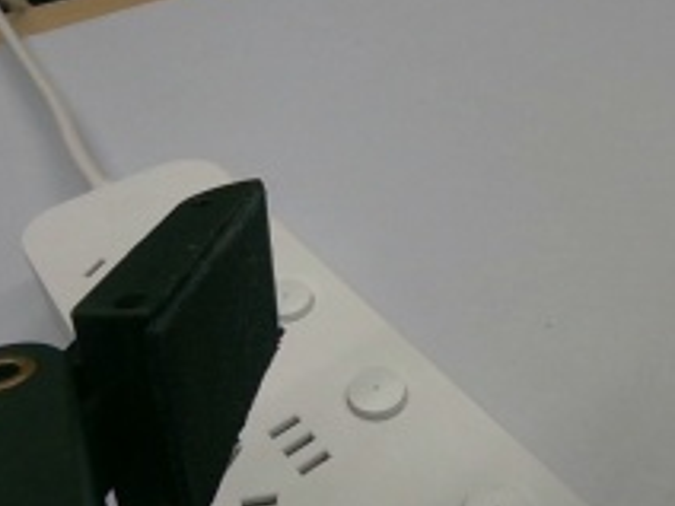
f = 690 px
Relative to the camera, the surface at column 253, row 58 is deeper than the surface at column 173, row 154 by 6.8 centimetres.
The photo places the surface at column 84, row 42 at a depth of 42.2 centimetres.
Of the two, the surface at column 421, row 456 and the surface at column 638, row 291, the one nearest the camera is the surface at column 421, row 456.
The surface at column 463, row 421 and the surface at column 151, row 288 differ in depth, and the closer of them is the surface at column 151, row 288.
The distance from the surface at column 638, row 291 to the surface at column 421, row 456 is 11.7 centimetres.
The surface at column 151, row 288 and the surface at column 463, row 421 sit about 10.2 centimetres from each other.
